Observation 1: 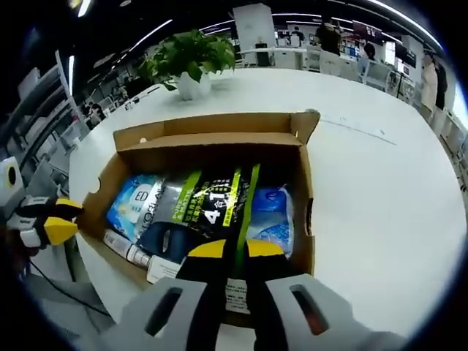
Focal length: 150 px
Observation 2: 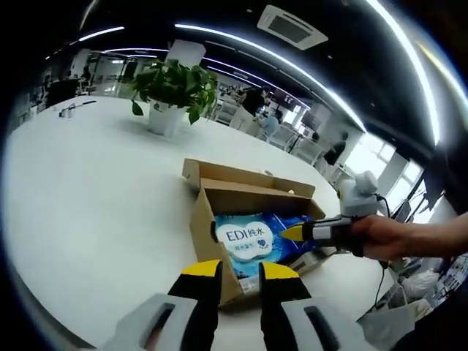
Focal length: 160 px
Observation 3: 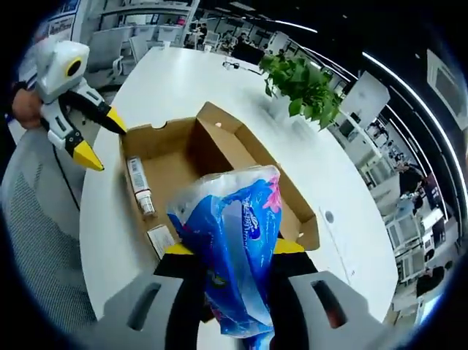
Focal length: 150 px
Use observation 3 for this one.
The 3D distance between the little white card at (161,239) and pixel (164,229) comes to 14 mm.
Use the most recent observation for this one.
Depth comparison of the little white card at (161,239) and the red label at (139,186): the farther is the red label.
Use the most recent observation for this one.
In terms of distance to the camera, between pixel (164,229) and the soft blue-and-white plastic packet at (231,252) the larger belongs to pixel (164,229).
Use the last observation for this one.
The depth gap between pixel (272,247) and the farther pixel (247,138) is 315 mm.
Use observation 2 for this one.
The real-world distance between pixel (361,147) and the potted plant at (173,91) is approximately 5195 mm.
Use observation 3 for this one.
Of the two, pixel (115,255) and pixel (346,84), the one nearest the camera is pixel (115,255).
